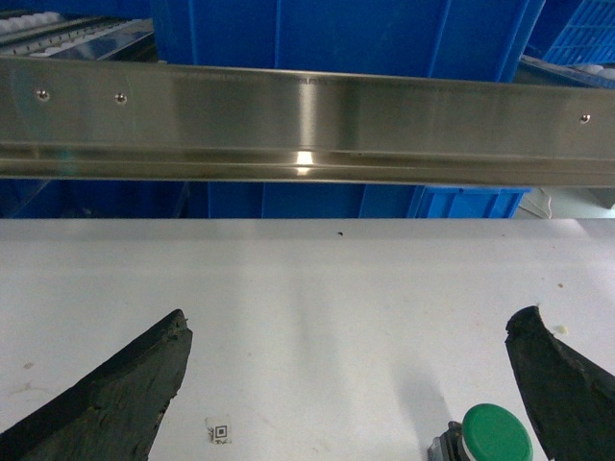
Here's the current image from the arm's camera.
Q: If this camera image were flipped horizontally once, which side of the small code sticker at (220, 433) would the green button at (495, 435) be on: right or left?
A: left
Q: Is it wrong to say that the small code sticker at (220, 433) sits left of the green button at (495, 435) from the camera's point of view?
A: no
